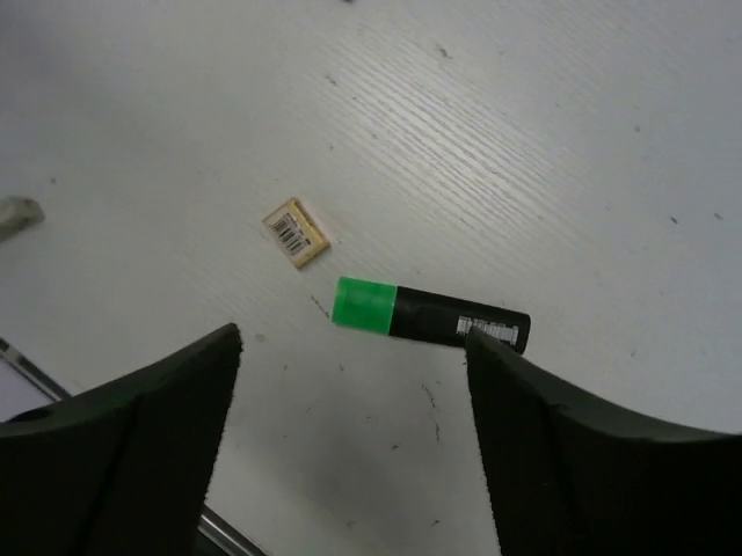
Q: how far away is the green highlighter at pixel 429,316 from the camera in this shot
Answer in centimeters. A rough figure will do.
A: It's about 24 centimeters away.
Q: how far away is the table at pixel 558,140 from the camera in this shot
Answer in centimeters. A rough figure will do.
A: It's about 24 centimeters away.
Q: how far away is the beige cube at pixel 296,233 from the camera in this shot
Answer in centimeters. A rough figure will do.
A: It's about 24 centimeters away.
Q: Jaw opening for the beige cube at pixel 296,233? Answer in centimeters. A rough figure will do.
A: Maybe 2 centimeters.
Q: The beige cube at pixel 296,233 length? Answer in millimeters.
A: Best guess, 33 millimeters.
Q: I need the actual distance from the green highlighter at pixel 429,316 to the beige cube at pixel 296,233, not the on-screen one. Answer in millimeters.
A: Around 84 millimeters.
